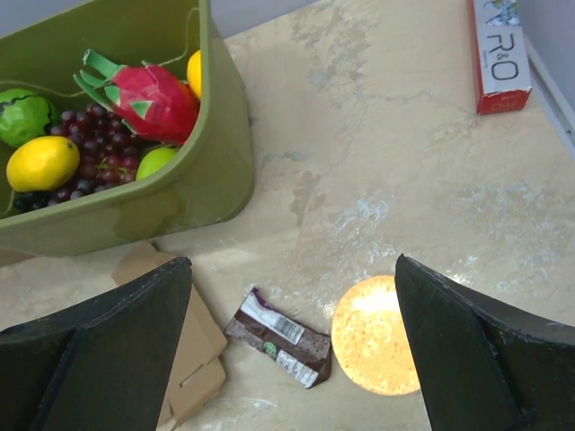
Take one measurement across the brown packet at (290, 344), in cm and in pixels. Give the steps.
Real size ~ 11.8 cm
Edge pixels: (238, 310), (331, 371)
Size in the image = sqrt((331 - 238)**2 + (371 - 310)**2) = 111 px
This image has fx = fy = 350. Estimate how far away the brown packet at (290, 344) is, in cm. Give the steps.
Distance = focal length * real size / size in the image = 350 * 11.8 / 111 = 37.2 cm
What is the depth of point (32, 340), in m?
0.06
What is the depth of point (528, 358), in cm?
6.4
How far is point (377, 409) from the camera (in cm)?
34.5
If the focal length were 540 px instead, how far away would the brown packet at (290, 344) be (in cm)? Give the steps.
Distance = focal length * real size / size in the image = 540 * 11.8 / 111 = 57.4 cm
